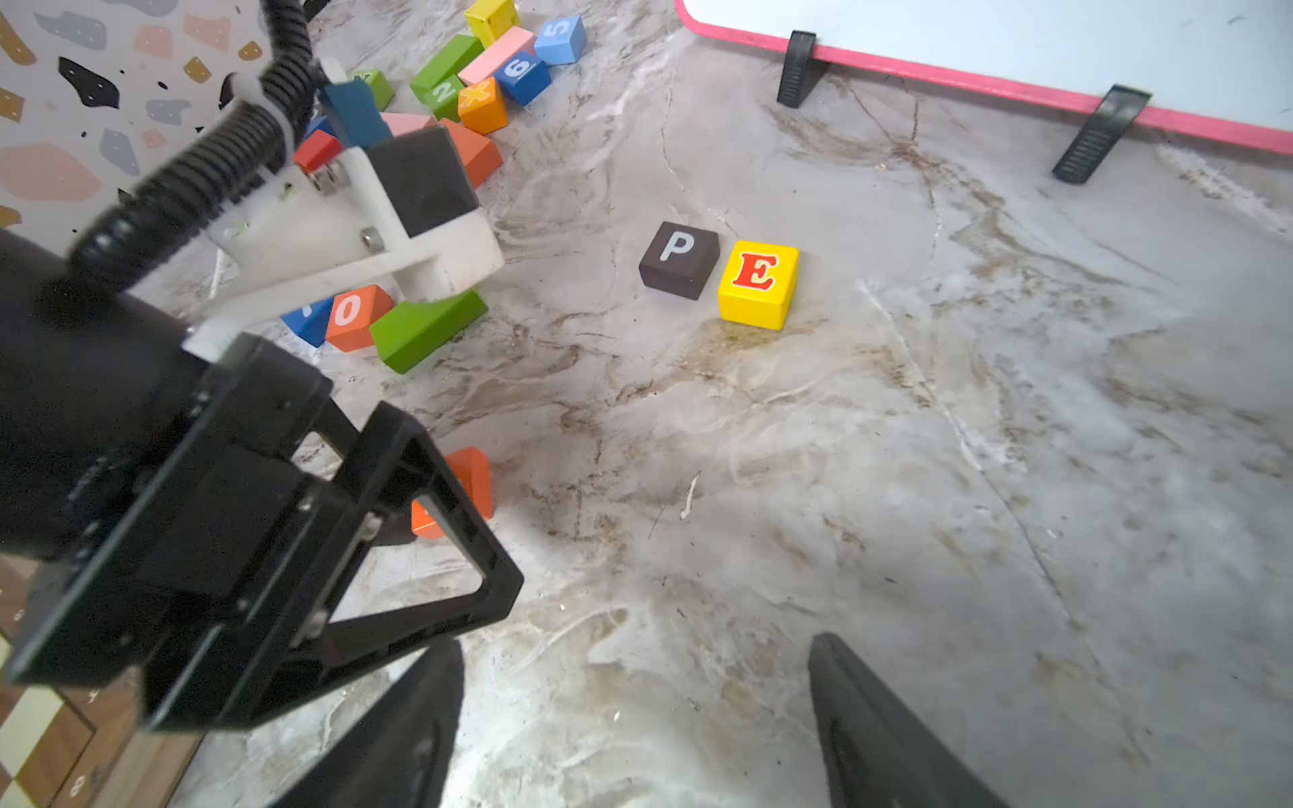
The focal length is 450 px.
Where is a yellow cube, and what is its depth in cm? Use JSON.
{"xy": [756, 290], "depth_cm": 19.3}
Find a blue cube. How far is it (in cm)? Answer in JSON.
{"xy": [559, 46], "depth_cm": 32.9}
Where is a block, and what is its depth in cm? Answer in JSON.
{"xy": [679, 259], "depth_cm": 21.7}
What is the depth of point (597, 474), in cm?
19.8
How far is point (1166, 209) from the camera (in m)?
0.183
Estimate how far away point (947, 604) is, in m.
0.148
